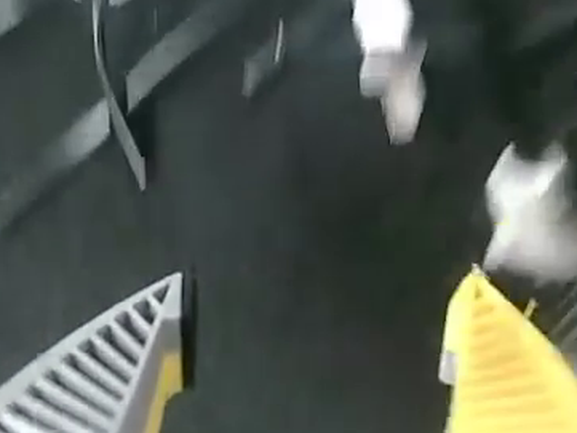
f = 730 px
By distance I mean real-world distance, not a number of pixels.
* **distance from pixel x=360, y=197 to pixel x=230, y=138:** 0.04 m
* **depth reading for pixel x=381, y=385:** 0.17 m
* **pixel x=141, y=240 depth estimate:** 0.19 m
* **pixel x=360, y=197 depth estimate:** 0.18 m
* **measured distance pixel x=381, y=385 to pixel x=82, y=307:** 0.08 m
* **measured depth of pixel x=230, y=138:** 0.19 m
